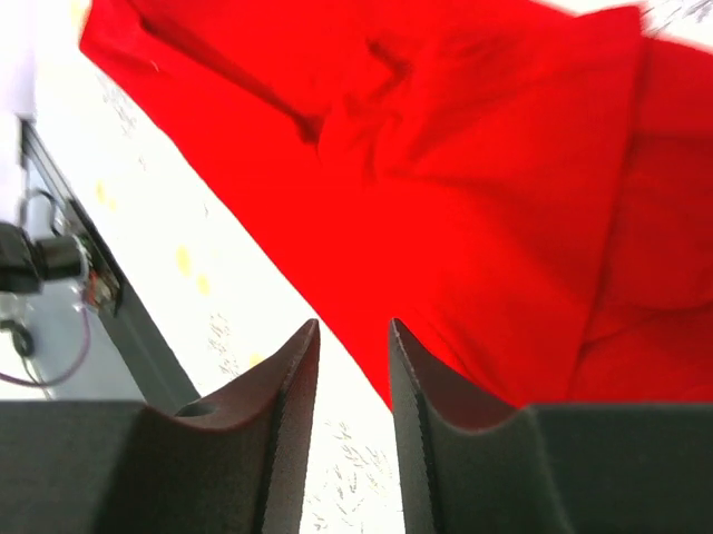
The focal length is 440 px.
the red cloth at x=484, y=172 offset from fingertips along pointing direction = 9.4 cm
the red cloth at x=484, y=172 L/R of the fingertips = right
